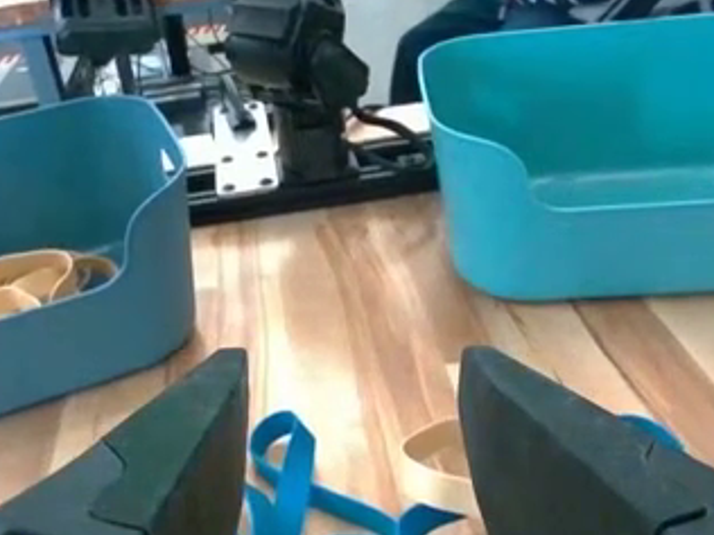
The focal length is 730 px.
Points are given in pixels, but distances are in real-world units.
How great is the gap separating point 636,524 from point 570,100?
0.533 m

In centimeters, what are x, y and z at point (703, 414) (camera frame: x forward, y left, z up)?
(38.3, -17.3, -7.4)

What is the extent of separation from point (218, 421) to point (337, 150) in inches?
20.07

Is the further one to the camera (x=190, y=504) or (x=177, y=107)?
(x=177, y=107)

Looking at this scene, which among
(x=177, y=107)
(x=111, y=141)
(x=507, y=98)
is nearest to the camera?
(x=111, y=141)

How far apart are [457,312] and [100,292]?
0.707ft

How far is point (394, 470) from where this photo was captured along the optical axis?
1.197ft

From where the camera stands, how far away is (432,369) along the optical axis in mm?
425

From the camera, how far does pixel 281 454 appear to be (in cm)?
37.5

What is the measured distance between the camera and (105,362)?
1.375ft

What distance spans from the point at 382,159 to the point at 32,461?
1.153 ft

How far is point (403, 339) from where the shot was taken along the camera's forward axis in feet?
1.468

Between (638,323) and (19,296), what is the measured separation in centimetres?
36.8

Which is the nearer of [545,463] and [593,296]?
[545,463]

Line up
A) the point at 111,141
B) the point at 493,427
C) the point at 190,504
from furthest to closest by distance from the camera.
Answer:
the point at 111,141 > the point at 493,427 > the point at 190,504

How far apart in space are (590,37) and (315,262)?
0.836 ft

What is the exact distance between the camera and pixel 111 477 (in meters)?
0.064

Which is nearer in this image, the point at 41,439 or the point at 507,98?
the point at 41,439

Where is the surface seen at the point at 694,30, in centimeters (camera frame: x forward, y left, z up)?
(53.0, -23.5, 16.7)

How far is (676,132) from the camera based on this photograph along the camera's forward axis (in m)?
0.566

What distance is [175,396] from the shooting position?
0.280ft

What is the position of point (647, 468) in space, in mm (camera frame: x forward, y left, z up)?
(71, -27, -19)

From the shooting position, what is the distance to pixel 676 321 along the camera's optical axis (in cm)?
44.4
